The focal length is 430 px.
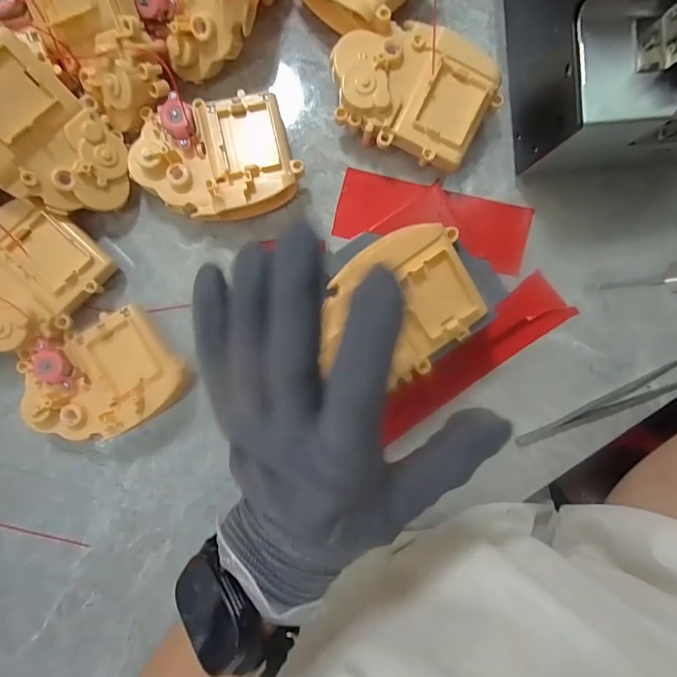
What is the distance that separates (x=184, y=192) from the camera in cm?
26.9

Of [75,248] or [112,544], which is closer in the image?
[75,248]

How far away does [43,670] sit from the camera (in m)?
0.315

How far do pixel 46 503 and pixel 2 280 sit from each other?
15.7 cm

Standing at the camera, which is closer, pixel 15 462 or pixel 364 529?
pixel 364 529

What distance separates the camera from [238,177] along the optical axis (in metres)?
0.267

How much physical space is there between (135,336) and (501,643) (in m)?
0.259

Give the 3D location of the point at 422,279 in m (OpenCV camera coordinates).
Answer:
(0.045, -0.032, 0.235)

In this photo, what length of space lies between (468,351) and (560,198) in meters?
0.126

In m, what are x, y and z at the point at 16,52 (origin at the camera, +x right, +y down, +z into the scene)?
(-0.175, -0.156, 0.237)

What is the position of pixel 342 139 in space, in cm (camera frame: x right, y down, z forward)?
(0.3, -13.5, 29.6)

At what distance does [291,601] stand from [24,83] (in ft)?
0.996

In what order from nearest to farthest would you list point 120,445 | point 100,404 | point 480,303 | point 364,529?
point 364,529
point 480,303
point 100,404
point 120,445

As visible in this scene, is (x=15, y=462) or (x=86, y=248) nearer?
(x=86, y=248)

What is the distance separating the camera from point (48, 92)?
9.81 inches

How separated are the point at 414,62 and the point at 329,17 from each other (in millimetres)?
60

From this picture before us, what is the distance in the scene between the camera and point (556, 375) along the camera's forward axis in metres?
0.305

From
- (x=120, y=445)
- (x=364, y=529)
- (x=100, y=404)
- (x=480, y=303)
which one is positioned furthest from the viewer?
(x=120, y=445)

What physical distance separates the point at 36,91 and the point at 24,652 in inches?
14.76

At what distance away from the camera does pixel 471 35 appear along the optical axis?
0.293m

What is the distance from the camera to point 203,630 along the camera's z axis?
0.200 m

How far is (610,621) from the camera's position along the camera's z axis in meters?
0.197

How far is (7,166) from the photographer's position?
0.247 metres
